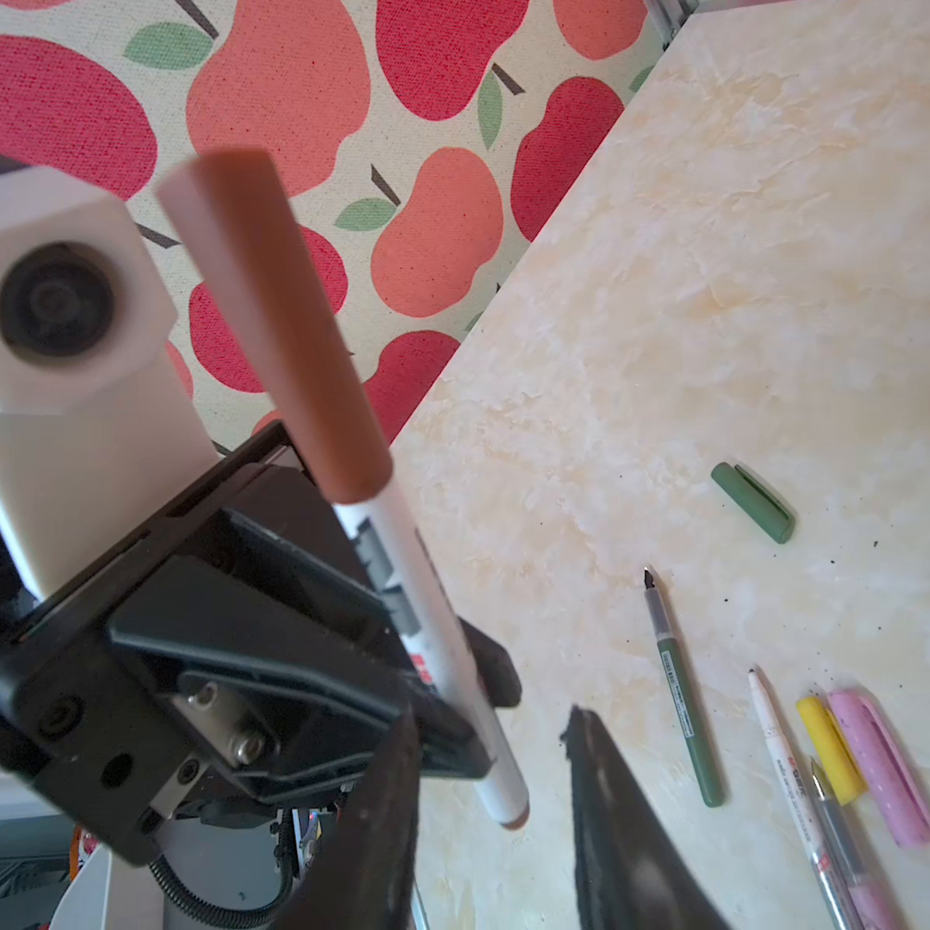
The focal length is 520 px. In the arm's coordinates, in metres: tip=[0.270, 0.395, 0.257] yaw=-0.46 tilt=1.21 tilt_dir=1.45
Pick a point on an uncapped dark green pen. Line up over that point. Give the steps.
Uncapped dark green pen: at (684, 692)
Where the gripper would land: (487, 738)
Gap right in the image ≈ -0.053 m (as if seen from straight overhead; perspective puts the point's pixel right of the landing spot)
Gap up in the image ≈ 0.047 m
Image right, in the arm's axes = (cos(yaw), sin(yaw)) = (cos(-0.46), sin(-0.46)) = (0.896, -0.444)
Image up, in the arm's axes = (-sin(yaw), cos(yaw)) = (0.444, 0.896)
Move = gap right × image right + gap up × image up = -0.053 × (0.896, -0.444) + 0.047 × (0.444, 0.896) = (-0.027, 0.066) m
New position = tip + move = (0.270, 0.395) + (-0.027, 0.066) = (0.243, 0.461) m
Distance to move = √((-0.027)² + 0.066²) = 0.071 m
Lined up already (within 0.02 m)? 0.071 ≥ 0.02, so no
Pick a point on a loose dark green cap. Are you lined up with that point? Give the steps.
Loose dark green cap: at (752, 501)
Where the gripper would land: (487, 738)
Gap right in the image ≈ 0.012 m
Gap up in the image ≈ 0.136 m
Image right, in the arm's axes = (cos(yaw), sin(yaw)) = (cos(-0.46), sin(-0.46)) = (0.896, -0.444)
Image up, in the arm's axes = (-sin(yaw), cos(yaw)) = (0.444, 0.896)
Move = gap right × image right + gap up × image up = 0.012 × (0.896, -0.444) + 0.136 × (0.444, 0.896) = (0.071, 0.117) m
New position = tip + move = (0.270, 0.395) + (0.071, 0.117) = (0.341, 0.512) m
Distance to move = √(0.071² + 0.117²) = 0.137 m
Lined up (within 0.02 m)? 0.137 ≥ 0.02, so no
